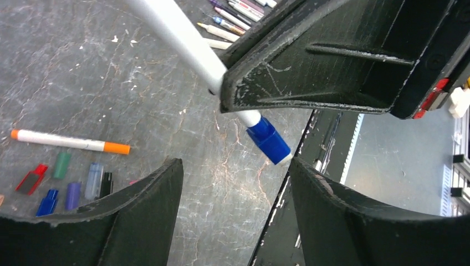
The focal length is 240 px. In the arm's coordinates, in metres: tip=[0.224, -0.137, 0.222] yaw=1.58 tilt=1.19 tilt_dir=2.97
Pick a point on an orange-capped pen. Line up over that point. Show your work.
Orange-capped pen: at (66, 142)
Going straight down, the gripper lands at: (235, 163)
Error right in the picture: about -0.134 m
Error up in the picture: about 0.046 m
Picture right, in the arm's axes = (cos(yaw), sin(yaw)) = (cos(1.58), sin(1.58)) = (-0.009, 1.000)
Picture up, in the arm's axes = (-sin(yaw), cos(yaw)) = (-1.000, -0.009)
Move = error right * picture right + error up * picture up = -0.134 * (-0.009, 1.000) + 0.046 * (-1.000, -0.009) = (-0.045, -0.134) m
New position = tip + move = (0.224, -0.137) + (-0.045, -0.134) = (0.179, -0.271) m
Length of the move = sqrt((-0.045)^2 + (-0.134)^2) = 0.141 m
Lined up before moving (within 0.02 m)? 0.141 >= 0.02, so no
